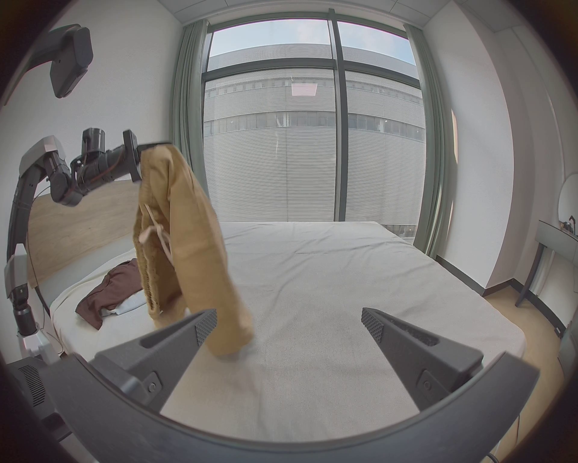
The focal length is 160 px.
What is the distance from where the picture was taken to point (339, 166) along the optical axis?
135.8 centimetres

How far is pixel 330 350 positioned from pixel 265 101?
74.21 inches

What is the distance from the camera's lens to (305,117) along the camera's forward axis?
4.318ft

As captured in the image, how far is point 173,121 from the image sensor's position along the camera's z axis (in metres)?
1.11

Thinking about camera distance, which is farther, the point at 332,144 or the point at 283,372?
the point at 332,144

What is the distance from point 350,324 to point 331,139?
5.115 ft

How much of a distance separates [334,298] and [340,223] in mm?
1007

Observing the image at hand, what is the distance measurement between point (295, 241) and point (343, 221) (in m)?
0.71

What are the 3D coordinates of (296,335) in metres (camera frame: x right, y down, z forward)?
(0.020, 0.264, 0.355)

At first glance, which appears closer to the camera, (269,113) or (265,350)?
(265,350)

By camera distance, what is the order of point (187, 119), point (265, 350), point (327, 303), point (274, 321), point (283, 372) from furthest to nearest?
point (187, 119) → point (327, 303) → point (274, 321) → point (265, 350) → point (283, 372)

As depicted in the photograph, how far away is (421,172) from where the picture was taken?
129.1 cm

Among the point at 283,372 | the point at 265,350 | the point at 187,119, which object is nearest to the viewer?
the point at 283,372

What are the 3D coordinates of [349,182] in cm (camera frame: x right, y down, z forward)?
(57.7, -46.4, 138.2)

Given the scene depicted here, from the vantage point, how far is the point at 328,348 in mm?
311

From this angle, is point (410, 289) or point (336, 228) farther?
point (336, 228)

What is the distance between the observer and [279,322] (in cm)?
39.3

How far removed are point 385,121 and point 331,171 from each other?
0.77 metres

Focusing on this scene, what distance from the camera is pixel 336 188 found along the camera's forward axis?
4.836ft

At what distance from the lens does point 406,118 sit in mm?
1151

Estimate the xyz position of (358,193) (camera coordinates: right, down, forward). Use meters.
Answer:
(0.674, -0.372, 1.408)

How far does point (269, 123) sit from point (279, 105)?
0.21 m

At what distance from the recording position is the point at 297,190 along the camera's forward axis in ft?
5.01
